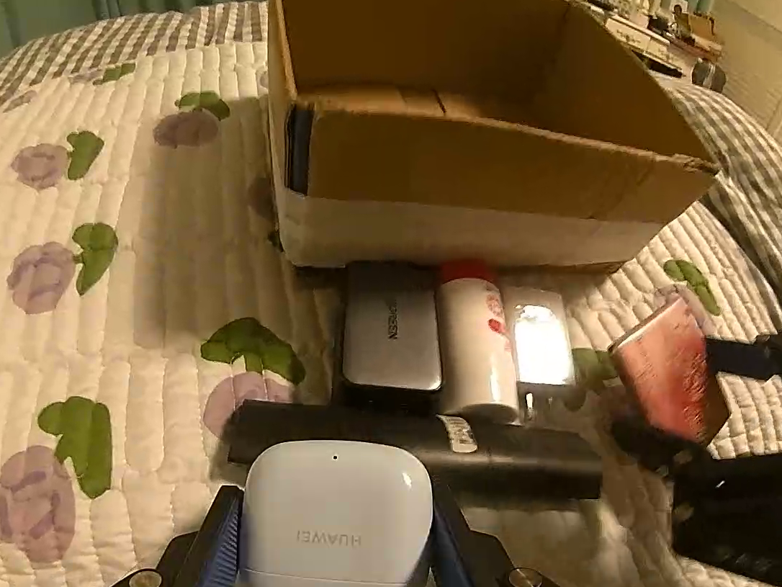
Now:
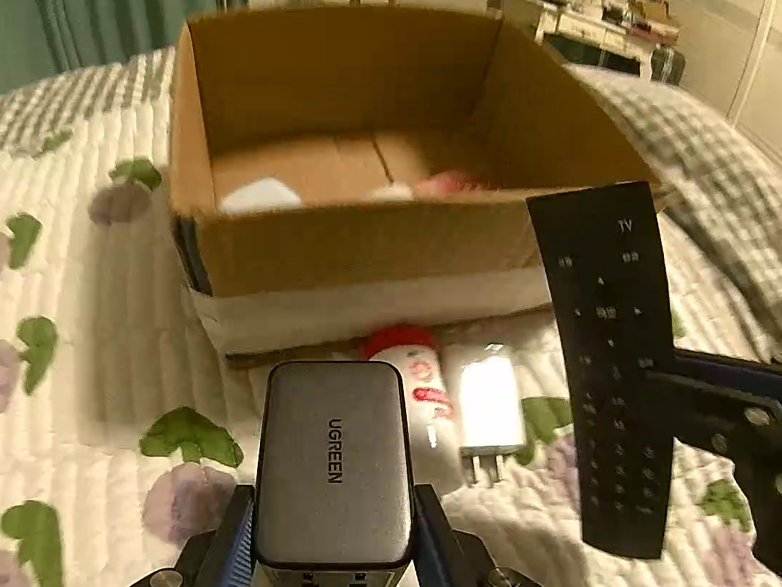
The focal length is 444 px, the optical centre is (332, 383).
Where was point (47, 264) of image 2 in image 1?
[108, 177]
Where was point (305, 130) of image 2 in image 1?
[374, 82]
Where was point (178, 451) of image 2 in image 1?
[241, 360]
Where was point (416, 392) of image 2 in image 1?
[489, 323]
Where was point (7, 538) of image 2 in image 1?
[46, 434]
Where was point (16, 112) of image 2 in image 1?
[75, 46]
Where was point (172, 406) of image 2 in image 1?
[236, 316]
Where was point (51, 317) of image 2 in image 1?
[111, 224]
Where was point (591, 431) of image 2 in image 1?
moved
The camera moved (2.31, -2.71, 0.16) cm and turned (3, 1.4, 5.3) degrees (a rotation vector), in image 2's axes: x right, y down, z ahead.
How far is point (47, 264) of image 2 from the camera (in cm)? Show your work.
Match in image 1: (108, 177)
Lens distortion: too large to triangulate
Depth ≈ 22.3 cm
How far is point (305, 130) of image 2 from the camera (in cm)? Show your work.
Match in image 1: (374, 82)
Lens distortion: too large to triangulate
Depth ≈ 28.1 cm
